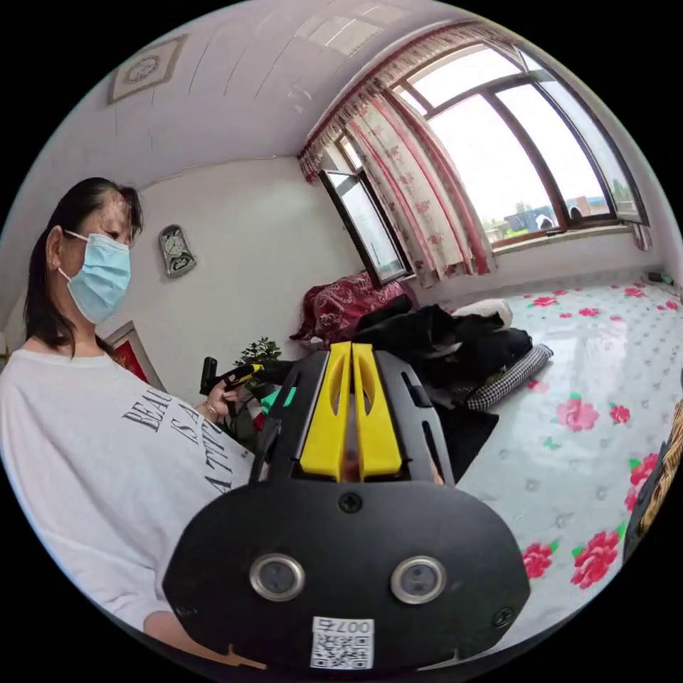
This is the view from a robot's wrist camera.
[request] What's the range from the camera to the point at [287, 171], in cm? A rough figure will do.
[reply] 185 cm
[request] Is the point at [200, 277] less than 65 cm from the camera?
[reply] no
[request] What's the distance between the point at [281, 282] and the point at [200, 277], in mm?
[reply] 778 mm
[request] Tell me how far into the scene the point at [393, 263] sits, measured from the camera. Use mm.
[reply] 2051 mm
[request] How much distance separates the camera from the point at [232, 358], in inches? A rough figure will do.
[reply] 64 in
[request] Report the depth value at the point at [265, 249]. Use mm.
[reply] 1772 mm
